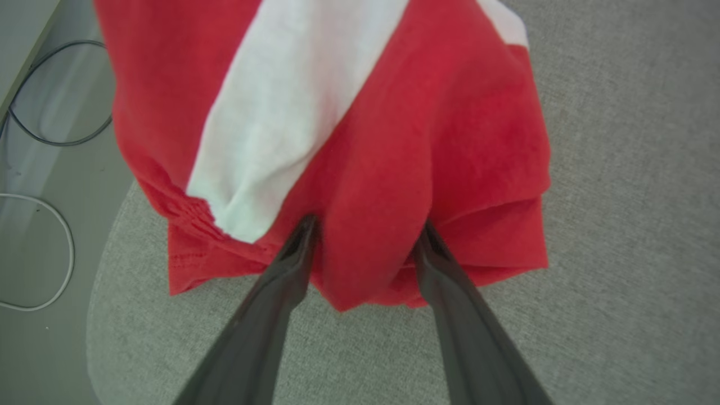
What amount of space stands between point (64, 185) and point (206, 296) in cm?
56.9

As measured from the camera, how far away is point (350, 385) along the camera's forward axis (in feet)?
0.383

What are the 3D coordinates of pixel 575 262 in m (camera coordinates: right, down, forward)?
(0.092, 0.029, 0.113)

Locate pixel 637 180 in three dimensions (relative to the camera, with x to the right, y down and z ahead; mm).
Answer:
(125, -6, 116)

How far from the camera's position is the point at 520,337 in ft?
0.365

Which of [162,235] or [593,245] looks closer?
[593,245]

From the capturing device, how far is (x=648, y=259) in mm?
111

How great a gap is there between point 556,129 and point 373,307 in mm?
114

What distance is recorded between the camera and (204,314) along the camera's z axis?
0.127 metres

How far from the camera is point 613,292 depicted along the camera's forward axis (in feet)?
0.363

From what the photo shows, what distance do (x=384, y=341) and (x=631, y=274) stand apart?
0.358 ft

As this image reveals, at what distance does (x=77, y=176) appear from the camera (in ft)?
1.560

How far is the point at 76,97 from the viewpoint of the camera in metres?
0.507

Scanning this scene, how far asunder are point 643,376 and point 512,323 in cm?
6.1

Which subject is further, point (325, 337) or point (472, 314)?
point (325, 337)

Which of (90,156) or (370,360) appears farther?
(90,156)

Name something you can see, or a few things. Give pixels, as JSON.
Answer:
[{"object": "white cable", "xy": [71, 253]}, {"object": "dark cable", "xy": [70, 143]}, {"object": "garment", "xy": [365, 140]}]

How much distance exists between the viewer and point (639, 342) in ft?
0.354
